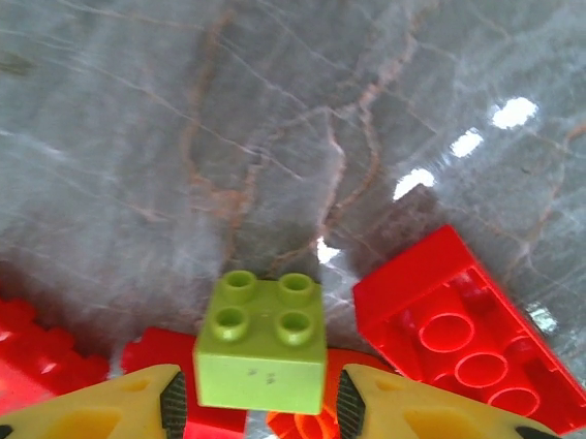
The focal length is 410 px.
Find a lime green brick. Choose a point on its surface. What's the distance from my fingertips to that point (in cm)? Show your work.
Where the fingertips would meet: at (261, 381), depth: about 9.3 cm
Lime green brick: at (260, 344), depth: about 9.8 cm
Forward = object depth - fingertip depth = 9.8 - 9.3 = 0.5 cm
Right of the fingertips: about 0.0 cm
Down from the fingertips: about -0.7 cm
Straight-line distance = sqrt(forward^2 + right^2 + down^2) = sqrt(0.5^2 + 0.0^2 + (-0.7)^2) = 0.9 cm
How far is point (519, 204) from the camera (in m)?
0.10
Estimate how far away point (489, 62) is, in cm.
8.8
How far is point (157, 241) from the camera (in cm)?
12.0
